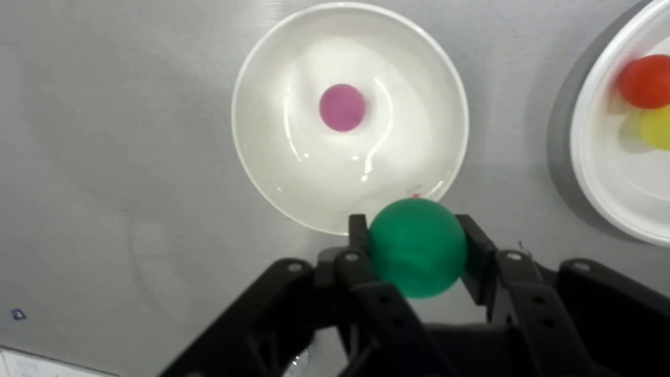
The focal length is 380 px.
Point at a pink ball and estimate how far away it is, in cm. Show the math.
Position in the image: (343, 107)
Edges: (319, 108), (366, 108)
Span in the image = 366 - 319 = 47 px
Real span ≈ 3.9 cm
Depth = focal length × real span / span in the image = 380 × 3.9 / 47 = 31.5 cm
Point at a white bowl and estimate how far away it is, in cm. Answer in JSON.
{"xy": [282, 131], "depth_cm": 33.9}
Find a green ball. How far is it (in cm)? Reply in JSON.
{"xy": [418, 248], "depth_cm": 14.2}
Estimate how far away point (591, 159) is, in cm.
32.3
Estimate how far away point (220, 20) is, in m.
0.34
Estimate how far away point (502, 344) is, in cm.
9.0
